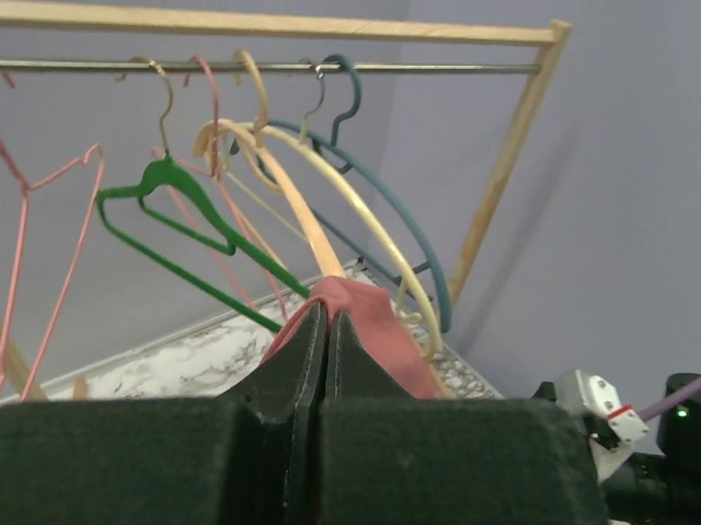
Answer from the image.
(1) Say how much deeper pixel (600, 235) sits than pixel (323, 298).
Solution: around 19.3 inches
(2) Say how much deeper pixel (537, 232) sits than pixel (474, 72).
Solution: around 10.7 inches
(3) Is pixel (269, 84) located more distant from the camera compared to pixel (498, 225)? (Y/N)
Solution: N
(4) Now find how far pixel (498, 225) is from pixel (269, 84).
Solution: around 17.9 inches
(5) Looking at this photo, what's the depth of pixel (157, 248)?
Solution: around 28.2 inches
